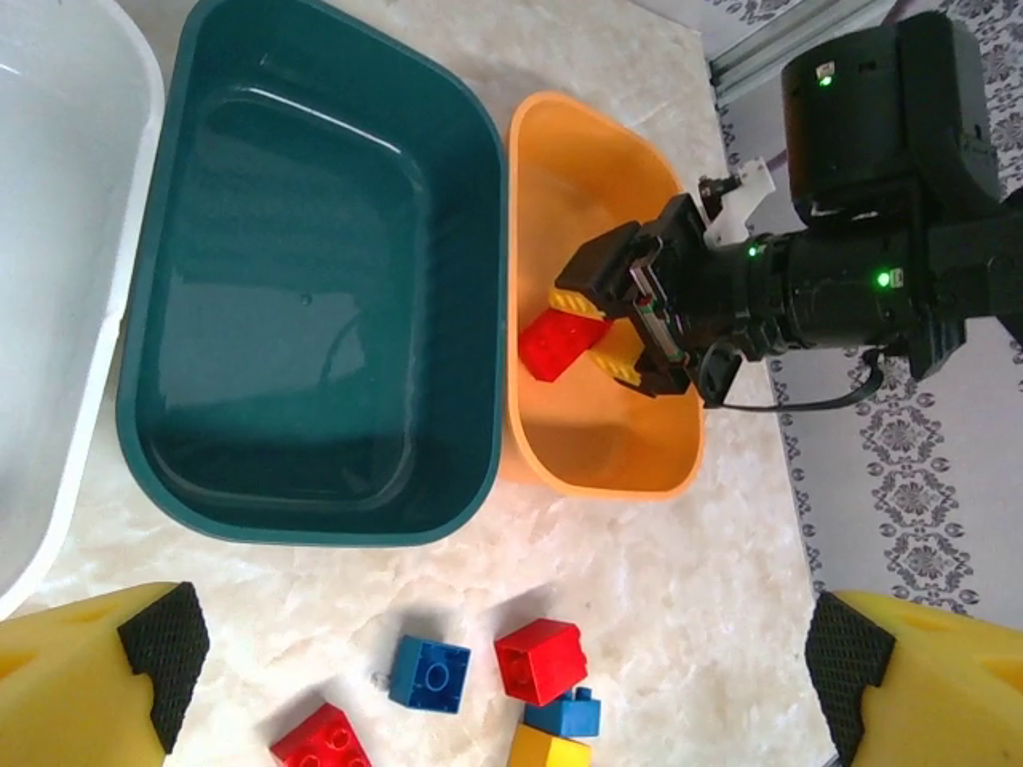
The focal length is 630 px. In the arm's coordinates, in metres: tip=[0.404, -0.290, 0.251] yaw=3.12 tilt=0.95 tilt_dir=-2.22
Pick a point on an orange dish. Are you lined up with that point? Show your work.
Orange dish: at (605, 454)
Spot straight below the gripper: (160, 574)
Gap right in the image ≈ 0.270 m
Gap up in the image ≈ 0.079 m
Image right, in the arm's axes = (cos(yaw), sin(yaw)) = (cos(3.12), sin(3.12)) = (-1.000, 0.022)
Image up, in the arm's axes = (-sin(yaw), cos(yaw)) = (-0.022, -1.000)
Move = gap right × image right + gap up × image up = 0.270 × (-1.000, 0.022) + 0.079 × (-0.022, -1.000) = (-0.272, -0.073) m
New position = tip + move = (0.404, -0.290) + (-0.272, -0.073) = (0.132, -0.363) m
Distance to move = √((-0.272)² + (-0.073)²) = 0.282 m
Lined up (within 0.02 m)? 0.282 ≥ 0.02, so no
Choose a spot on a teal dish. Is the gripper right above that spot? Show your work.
Teal dish: at (302, 290)
Spot straight below the gripper: (160, 574)
Gap right in the image ≈ 0.047 m
Gap up in the image ≈ 0.142 m
Image right, in the arm's axes = (cos(yaw), sin(yaw)) = (cos(3.12), sin(3.12)) = (-1.000, 0.022)
Image up, in the arm's axes = (-sin(yaw), cos(yaw)) = (-0.022, -1.000)
Move = gap right × image right + gap up × image up = 0.047 × (-1.000, 0.022) + 0.142 × (-0.022, -1.000) = (-0.050, -0.141) m
New position = tip + move = (0.404, -0.290) + (-0.050, -0.141) = (0.354, -0.431) m
Distance to move = √((-0.050)² + (-0.141)²) = 0.150 m
Lined up (within 0.02 m)? 0.150 ≥ 0.02, so no
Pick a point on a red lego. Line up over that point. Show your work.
Red lego: at (553, 344)
Spot straight below the gripper: (160, 574)
Gap right in the image ≈ 0.193 m
Gap up in the image ≈ 0.135 m
Image right, in the arm's axes = (cos(yaw), sin(yaw)) = (cos(3.12), sin(3.12)) = (-1.000, 0.022)
Image up, in the arm's axes = (-sin(yaw), cos(yaw)) = (-0.022, -1.000)
Move = gap right × image right + gap up × image up = 0.193 × (-1.000, 0.022) + 0.135 × (-0.022, -1.000) = (-0.196, -0.131) m
New position = tip + move = (0.404, -0.290) + (-0.196, -0.131) = (0.208, -0.421) m
Distance to move = √((-0.196)² + (-0.131)²) = 0.236 m
Lined up already (within 0.02 m)? 0.236 ≥ 0.02, so no
